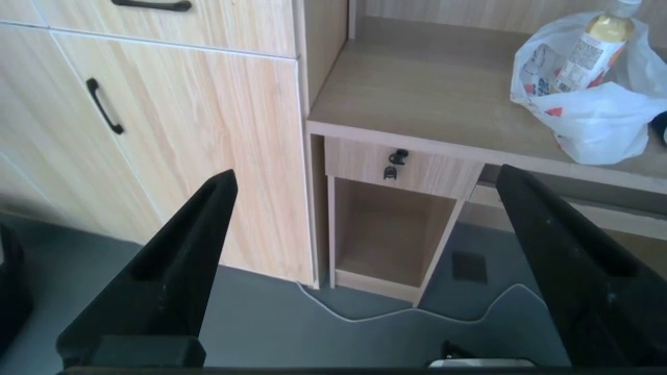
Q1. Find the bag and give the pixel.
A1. x=589, y=93

